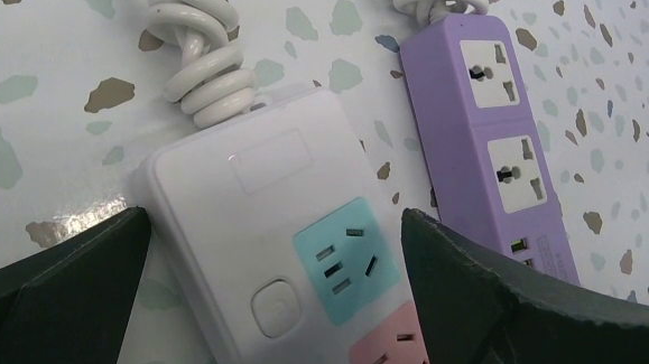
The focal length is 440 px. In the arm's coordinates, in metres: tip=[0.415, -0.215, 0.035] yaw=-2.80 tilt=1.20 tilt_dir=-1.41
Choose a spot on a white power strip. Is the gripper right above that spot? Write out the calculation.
White power strip: pixel (276, 223)
Going straight down, the gripper lands at: (273, 217)
Error right in the picture ≈ -0.002 m
Error up in the picture ≈ -0.003 m
Picture right, in the arm's axes = (cos(yaw), sin(yaw)) = (cos(-2.80), sin(-2.80)) = (-0.942, -0.335)
Picture up, in the arm's axes = (-sin(yaw), cos(yaw)) = (0.335, -0.942)
Move = error right × picture right + error up × picture up = -0.002 × (-0.942, -0.335) + (-0.003) × (0.335, -0.942) = (0.001, 0.003) m
New position = tip + move = (0.415, -0.215) + (0.001, 0.003) = (0.416, -0.212) m
Distance to move = √(0.001² + 0.003²) = 0.003 m
Lined up (within 0.02 m)? 0.003 < 0.02, so yes
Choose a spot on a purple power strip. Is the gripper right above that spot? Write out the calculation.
Purple power strip: pixel (495, 195)
Going straight down, the gripper lands at: (273, 217)
Error right in the picture ≈ 0.106 m
Error up in the picture ≈ 0.017 m
Picture right, in the arm's axes = (cos(yaw), sin(yaw)) = (cos(-2.80), sin(-2.80)) = (-0.942, -0.335)
Picture up, in the arm's axes = (-sin(yaw), cos(yaw)) = (0.335, -0.942)
Move = error right × picture right + error up × picture up = 0.106 × (-0.942, -0.335) + 0.017 × (0.335, -0.942) = (-0.094, -0.052) m
New position = tip + move = (0.415, -0.215) + (-0.094, -0.052) = (0.321, -0.267) m
Distance to move = √((-0.094)² + (-0.052)²) = 0.107 m
Lined up (within 0.02 m)? 0.107 ≥ 0.02, so no
